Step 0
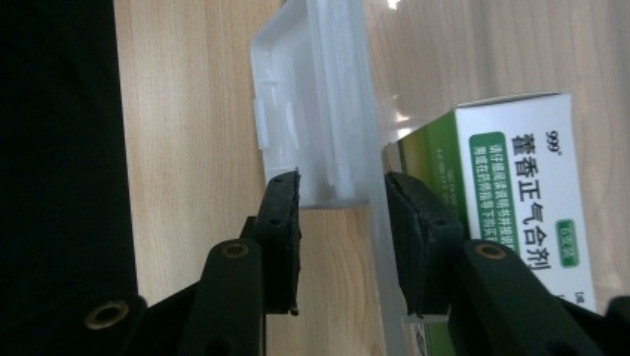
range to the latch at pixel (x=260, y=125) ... 13 cm
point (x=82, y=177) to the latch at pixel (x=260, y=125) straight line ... 17 cm
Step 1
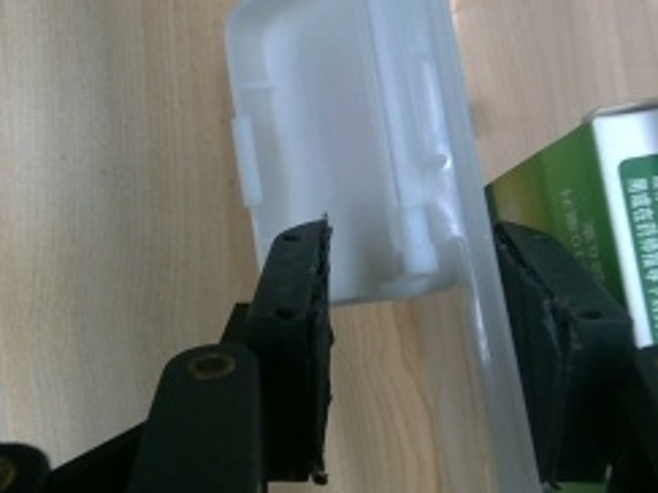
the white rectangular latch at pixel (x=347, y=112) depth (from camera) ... 11 cm
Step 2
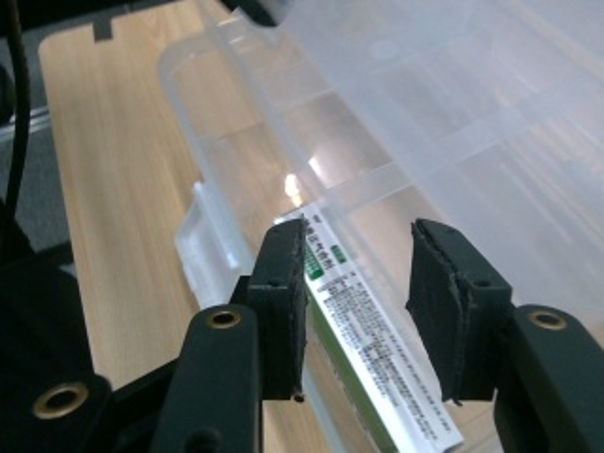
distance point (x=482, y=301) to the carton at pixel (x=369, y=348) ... 13 cm
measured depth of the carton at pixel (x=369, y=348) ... 19 cm
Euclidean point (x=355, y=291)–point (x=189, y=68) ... 23 cm
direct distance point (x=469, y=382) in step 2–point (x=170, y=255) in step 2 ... 29 cm
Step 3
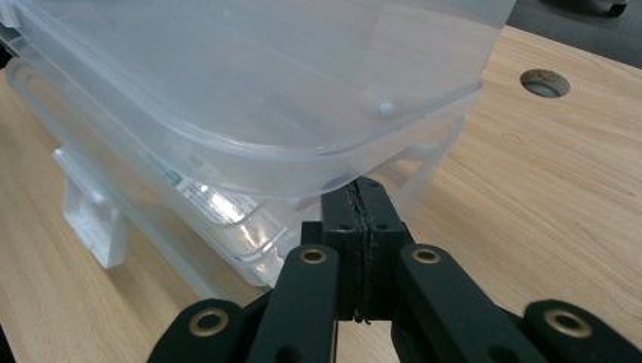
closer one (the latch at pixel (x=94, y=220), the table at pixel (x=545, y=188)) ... the latch
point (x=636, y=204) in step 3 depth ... 27 cm
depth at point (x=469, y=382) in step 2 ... 8 cm
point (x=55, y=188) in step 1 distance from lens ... 18 cm
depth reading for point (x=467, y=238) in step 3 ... 26 cm
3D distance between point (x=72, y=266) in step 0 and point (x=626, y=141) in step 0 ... 34 cm
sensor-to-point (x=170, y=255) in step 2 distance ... 33 cm
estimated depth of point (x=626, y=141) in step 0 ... 17 cm
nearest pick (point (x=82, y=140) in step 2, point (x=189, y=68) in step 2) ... point (x=189, y=68) in step 2
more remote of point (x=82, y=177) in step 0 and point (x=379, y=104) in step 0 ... point (x=82, y=177) in step 0
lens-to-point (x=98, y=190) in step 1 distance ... 18 cm
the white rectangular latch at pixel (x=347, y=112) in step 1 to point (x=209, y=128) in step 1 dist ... 8 cm
